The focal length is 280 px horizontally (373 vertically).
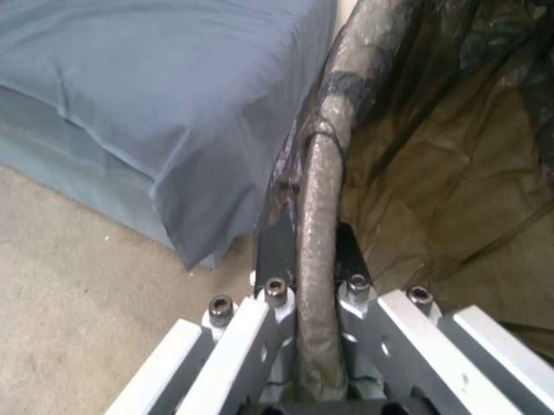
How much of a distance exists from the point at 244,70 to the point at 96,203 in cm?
45.5

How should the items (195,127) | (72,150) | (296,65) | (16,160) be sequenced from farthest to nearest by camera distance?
(16,160) > (296,65) > (72,150) > (195,127)

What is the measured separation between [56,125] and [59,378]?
1.042 ft

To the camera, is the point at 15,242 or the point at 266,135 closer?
the point at 266,135

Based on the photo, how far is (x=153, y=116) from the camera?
15.00 inches

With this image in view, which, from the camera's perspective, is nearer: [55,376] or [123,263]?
[55,376]

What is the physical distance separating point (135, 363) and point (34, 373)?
0.535ft

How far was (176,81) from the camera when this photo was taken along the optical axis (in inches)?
16.79

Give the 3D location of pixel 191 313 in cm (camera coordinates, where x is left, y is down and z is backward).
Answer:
(16.1, 14.9, -54.6)

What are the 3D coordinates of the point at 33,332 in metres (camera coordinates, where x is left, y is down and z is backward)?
(0.443, 0.168, -0.516)

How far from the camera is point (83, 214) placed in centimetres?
68.7

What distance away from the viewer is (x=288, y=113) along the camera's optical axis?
57.7 cm

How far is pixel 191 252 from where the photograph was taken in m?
0.43

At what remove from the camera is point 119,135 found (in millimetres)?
391

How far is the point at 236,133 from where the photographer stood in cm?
41.7

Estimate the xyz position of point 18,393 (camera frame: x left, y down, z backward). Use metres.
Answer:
(0.416, 0.223, -0.458)

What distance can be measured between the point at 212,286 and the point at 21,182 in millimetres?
602

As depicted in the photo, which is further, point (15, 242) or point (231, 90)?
point (15, 242)

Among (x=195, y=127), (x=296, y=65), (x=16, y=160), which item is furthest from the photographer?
(x=16, y=160)

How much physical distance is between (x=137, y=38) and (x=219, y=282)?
384mm

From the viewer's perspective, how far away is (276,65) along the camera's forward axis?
513 millimetres

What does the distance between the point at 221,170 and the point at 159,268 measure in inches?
11.59

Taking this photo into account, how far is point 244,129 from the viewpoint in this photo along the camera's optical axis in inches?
16.96
